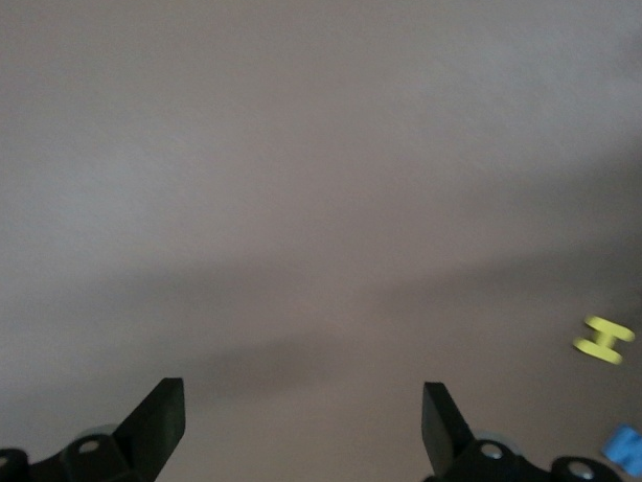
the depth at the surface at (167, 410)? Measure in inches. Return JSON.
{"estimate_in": 5.4}
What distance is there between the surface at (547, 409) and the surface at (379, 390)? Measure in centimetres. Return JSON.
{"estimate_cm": 13.9}
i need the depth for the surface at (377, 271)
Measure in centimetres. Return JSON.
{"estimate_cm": 32.0}
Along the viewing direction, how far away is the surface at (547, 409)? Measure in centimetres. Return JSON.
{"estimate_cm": 32.5}
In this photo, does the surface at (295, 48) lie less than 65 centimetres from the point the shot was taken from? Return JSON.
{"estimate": true}
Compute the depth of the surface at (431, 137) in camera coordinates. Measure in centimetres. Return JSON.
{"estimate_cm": 30.2}
